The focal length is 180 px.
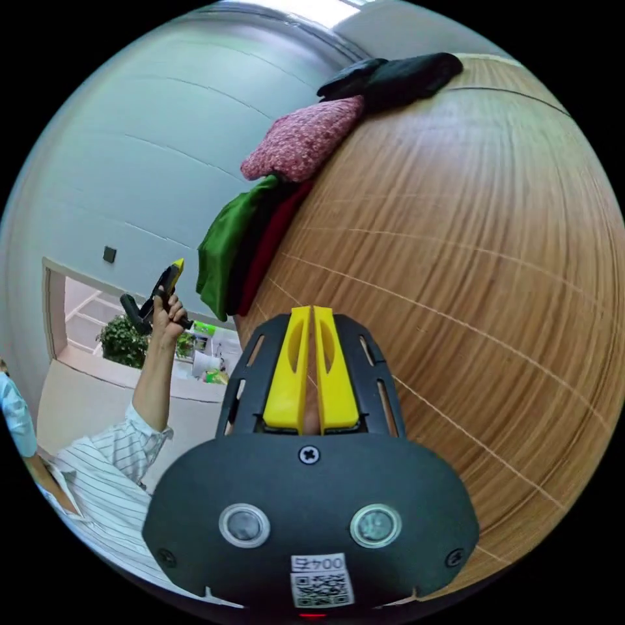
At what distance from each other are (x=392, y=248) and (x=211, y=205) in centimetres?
142.2

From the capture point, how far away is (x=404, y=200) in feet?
0.66

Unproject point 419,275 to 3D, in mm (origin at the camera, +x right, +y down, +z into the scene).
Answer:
(109, -45, 168)

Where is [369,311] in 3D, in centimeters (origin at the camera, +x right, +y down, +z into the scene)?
(6.4, -0.9, 20.6)

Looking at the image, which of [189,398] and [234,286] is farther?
[189,398]

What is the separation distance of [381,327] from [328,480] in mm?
169

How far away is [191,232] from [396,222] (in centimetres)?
142.8

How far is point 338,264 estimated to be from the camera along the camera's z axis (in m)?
0.27

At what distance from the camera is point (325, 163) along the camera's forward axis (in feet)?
1.45

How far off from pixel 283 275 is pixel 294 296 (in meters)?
0.09

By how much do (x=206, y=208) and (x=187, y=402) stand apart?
2.01 m

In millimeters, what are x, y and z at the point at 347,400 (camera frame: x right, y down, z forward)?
(13, 32, 67)

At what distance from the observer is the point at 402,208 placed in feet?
0.66

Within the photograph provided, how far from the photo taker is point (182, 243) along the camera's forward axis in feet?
3.52

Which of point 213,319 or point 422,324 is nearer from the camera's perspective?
point 422,324

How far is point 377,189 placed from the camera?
246 millimetres

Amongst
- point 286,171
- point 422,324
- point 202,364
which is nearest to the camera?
point 422,324

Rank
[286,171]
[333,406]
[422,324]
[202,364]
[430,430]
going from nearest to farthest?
1. [333,406]
2. [430,430]
3. [422,324]
4. [286,171]
5. [202,364]

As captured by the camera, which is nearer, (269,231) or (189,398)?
(269,231)

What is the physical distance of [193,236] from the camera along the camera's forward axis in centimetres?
109.8

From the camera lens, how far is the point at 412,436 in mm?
128

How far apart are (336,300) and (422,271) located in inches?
4.80

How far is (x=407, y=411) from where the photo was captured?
14.1cm
